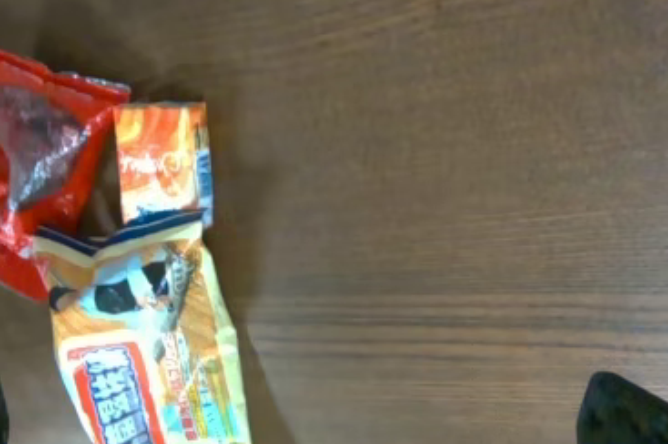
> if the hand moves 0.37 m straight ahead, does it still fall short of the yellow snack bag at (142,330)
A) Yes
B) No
B) No
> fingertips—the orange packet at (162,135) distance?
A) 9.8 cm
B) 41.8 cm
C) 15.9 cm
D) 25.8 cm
D) 25.8 cm
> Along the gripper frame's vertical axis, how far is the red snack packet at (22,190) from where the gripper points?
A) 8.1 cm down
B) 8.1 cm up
A) 8.1 cm down
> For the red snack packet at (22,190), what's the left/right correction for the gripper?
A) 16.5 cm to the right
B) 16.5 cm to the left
B) 16.5 cm to the left
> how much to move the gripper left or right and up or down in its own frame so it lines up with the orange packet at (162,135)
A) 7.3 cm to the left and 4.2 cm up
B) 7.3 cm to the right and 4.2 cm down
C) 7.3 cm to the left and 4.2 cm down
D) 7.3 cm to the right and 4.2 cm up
C) 7.3 cm to the left and 4.2 cm down
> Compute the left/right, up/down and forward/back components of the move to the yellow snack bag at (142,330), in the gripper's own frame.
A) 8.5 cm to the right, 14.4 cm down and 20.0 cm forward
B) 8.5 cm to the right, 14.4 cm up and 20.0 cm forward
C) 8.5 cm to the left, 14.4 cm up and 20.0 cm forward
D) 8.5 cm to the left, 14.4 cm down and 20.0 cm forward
D) 8.5 cm to the left, 14.4 cm down and 20.0 cm forward
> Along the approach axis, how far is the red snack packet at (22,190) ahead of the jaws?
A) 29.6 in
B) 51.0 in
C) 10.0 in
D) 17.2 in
C) 10.0 in
